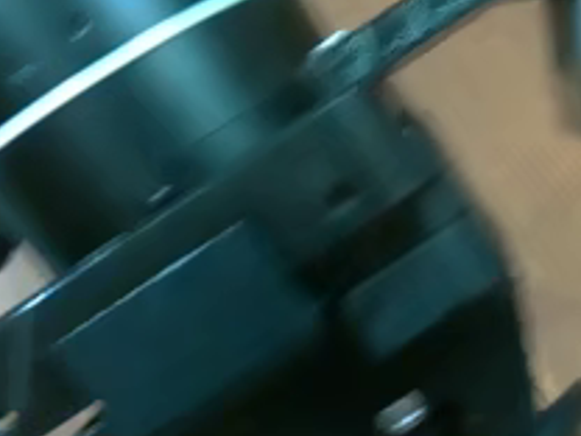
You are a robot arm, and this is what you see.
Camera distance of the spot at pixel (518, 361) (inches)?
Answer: 5.0 inches
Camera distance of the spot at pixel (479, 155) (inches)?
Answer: 25.3 inches
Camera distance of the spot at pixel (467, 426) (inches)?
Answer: 5.1 inches
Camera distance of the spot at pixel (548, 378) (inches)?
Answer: 19.9 inches
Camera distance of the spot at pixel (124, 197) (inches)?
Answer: 4.9 inches
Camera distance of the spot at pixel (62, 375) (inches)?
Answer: 4.2 inches
